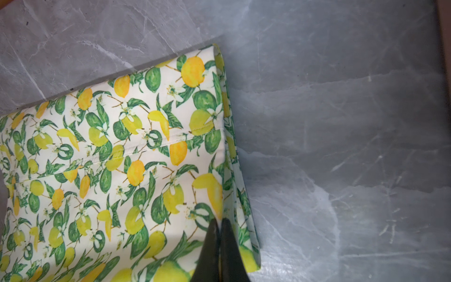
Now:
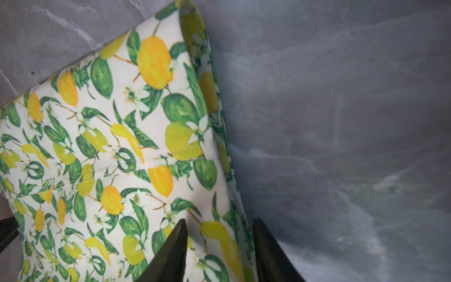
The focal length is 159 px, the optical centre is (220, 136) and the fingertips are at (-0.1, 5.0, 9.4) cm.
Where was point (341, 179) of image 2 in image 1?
[309, 170]
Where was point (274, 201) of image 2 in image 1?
[268, 187]
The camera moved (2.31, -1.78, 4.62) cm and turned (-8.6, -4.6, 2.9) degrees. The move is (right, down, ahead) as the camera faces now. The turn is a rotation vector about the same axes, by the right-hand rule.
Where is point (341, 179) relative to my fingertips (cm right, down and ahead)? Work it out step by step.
Same point in image 1: (309, 170)
Lens distortion: small
With the camera's turn undone = (309, 170) rotated by (8.6, 4.6, -2.9) degrees = (326, 142)
Disparity in y = 142 - 179 = -37 px
Pixels from centre = 142 - 136 = 6 px
Depth = (focal length · move down - pixels from centre · move ahead) / disparity = (159 · (-1.78) - 6 · 4.62) / (-37) = (-283.02 - 27.72) / (-37) = -310.74 / (-37) = 8.4 cm
Right of the camera ≈ 6.5 cm
Down from the camera ≈ 2.1 cm
From the fingertips = (right, down, depth) - fingertips = (6.5, 2.1, 8.4) - (-0.1, 5.0, 9.4) = (6.6, -2.9, -1.0) cm
If I closed now, would that point be between the fingertips? no
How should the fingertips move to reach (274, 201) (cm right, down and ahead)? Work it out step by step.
Same point in image 1: (268, 187)
Lens distortion: small
With the camera's turn undone = (268, 187) rotated by (8.6, 4.6, -2.9) degrees = (282, 160)
Disparity in y = 160 - 201 = -41 px
Pixels from centre = 160 - 136 = 24 px
Depth = (focal length · move down - pixels from centre · move ahead) / disparity = (159 · (-1.78) - 24 · 4.62) / (-41) = (-283.02 - 110.88) / (-41) = -393.9 / (-41) = 9.6 cm
Right of the camera ≈ 3.3 cm
Down from the camera ≈ 3.7 cm
From the fingertips = (right, down, depth) - fingertips = (3.3, 3.7, 9.6) - (-0.1, 5.0, 9.4) = (3.4, -1.3, 0.2) cm
If I closed now, would that point be between the fingertips? maybe
